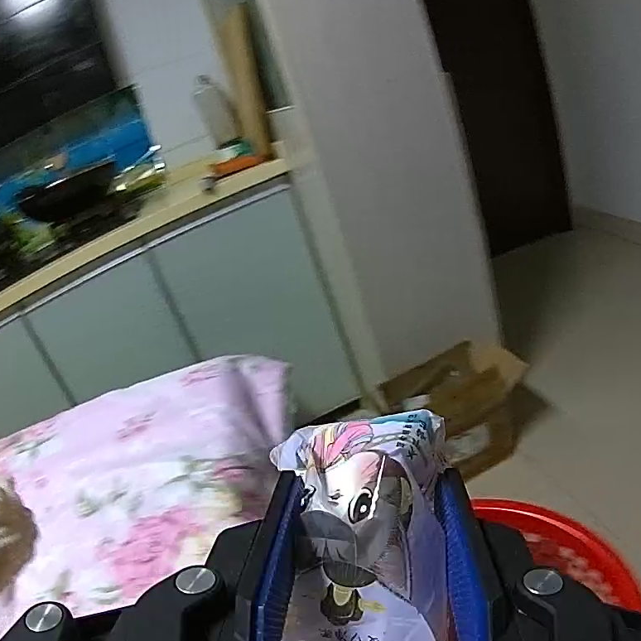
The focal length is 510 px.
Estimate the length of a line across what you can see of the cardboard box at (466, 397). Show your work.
Real size: about 28.3 cm
Edge pixels: (425, 363), (515, 437)
Size in pixels = sqrt((515 - 425)^2 + (437 - 363)^2) = 117 px
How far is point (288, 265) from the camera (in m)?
1.263
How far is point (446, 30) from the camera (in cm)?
169.7
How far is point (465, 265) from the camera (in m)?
1.139
